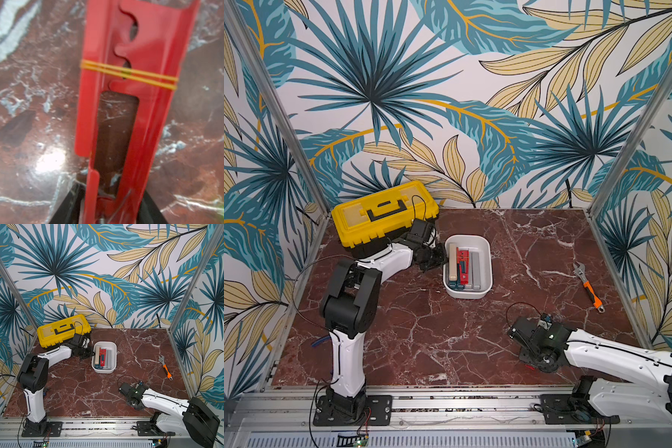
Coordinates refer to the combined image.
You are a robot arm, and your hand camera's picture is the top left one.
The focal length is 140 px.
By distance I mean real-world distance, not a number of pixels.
Straight-line distance, the point at (x=150, y=205) to the point at (x=116, y=187): 1.2 inches.
The camera's distance to the point at (x=106, y=145) comes out to 3.6 inches.
Measured from the camera, the point at (x=4, y=99) is 3.2 inches away.
Seen from the camera, the point at (x=199, y=3) lies at a depth of 3.0 inches.
Seen from the camera, the point at (x=116, y=187) lies at a depth of 3.9 inches.
The distance from the camera to the point at (x=174, y=221) is 4.2 inches.
